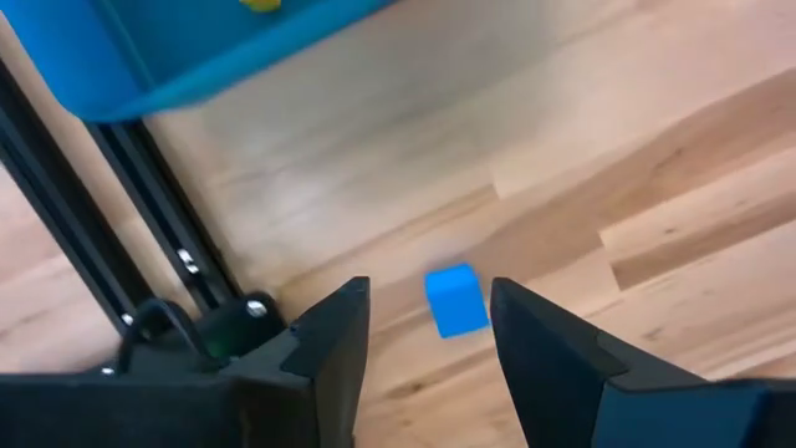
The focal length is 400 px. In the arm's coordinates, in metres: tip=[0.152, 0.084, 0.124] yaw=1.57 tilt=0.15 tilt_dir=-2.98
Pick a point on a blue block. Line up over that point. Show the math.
Blue block: at (452, 284)
Going straight down, the gripper lands at: (423, 212)
Offset right in the image ≈ 0.016 m
Offset up in the image ≈ -0.038 m
Image right, in the arm's axes = (cos(yaw), sin(yaw)) = (cos(1.57), sin(1.57)) = (0.001, 1.000)
Image up, in the arm's axes = (-sin(yaw), cos(yaw)) = (-1.000, 0.001)
Move = offset right · image right + offset up · image up = 0.016 · (0.001, 1.000) + (-0.038) · (-1.000, 0.001) = (0.038, 0.016) m
Goal = tip + move = (0.152, 0.084) + (0.038, 0.016) = (0.190, 0.100) m
Distance to move = √(0.038² + 0.016²) = 0.041 m
Lined up before moving (within 0.02 m)? 0.041 ≥ 0.02, so no
